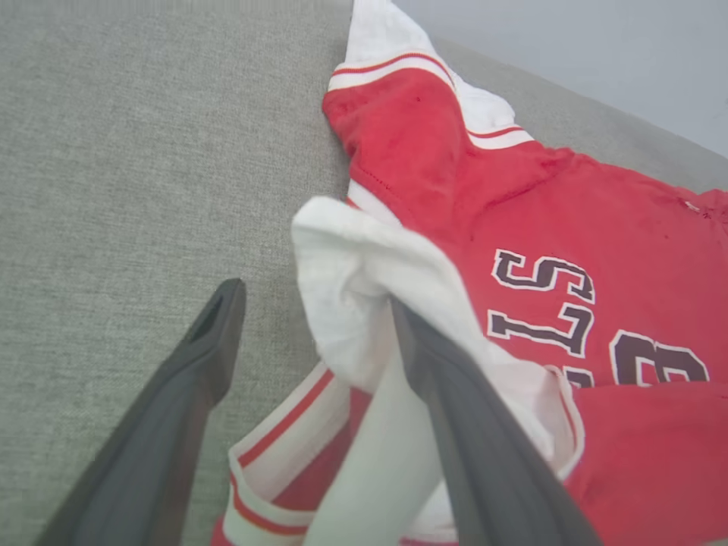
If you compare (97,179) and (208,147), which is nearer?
(97,179)

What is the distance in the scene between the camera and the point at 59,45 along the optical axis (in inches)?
6.72

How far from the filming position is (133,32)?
0.194m

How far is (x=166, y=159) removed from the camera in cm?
16.3

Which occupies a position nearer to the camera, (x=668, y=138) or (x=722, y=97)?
(x=668, y=138)

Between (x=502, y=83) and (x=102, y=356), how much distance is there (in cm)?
35.4

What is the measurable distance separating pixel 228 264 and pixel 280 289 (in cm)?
2.4

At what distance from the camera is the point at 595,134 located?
0.343 metres

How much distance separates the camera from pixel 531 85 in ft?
1.150

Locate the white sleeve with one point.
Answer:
[352, 288]

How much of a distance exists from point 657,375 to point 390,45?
240mm

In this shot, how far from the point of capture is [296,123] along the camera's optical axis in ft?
0.672

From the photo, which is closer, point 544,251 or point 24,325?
point 24,325

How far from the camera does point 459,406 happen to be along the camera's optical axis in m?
0.071

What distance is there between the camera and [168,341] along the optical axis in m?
0.132

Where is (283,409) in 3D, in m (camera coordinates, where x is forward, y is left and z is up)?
(0.137, 0.030, -0.050)

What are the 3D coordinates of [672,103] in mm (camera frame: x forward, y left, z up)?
(642, -524, 289)

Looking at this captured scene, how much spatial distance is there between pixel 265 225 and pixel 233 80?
0.100 meters
